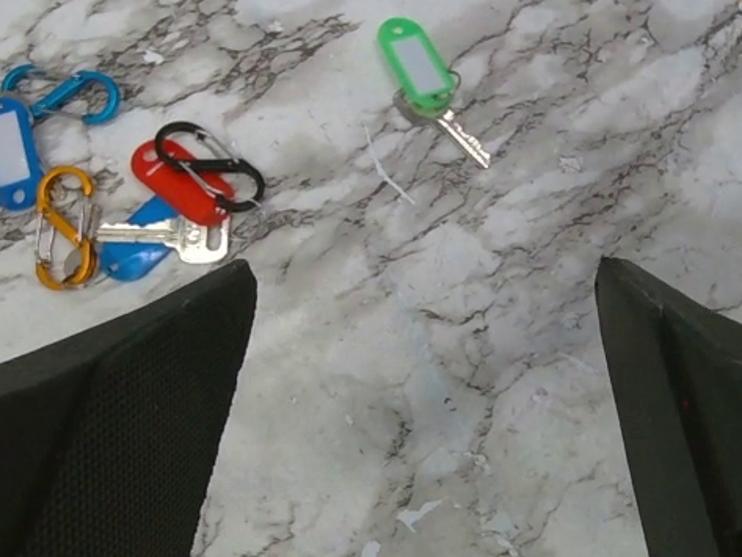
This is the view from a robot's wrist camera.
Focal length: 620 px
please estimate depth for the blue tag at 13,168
25.2 centimetres.
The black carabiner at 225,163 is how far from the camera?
Close to 25.7 centimetres.
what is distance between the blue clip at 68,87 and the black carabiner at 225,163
Somewhere around 7.7 centimetres.
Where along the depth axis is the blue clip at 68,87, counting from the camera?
Somewhere near 26.1 centimetres.
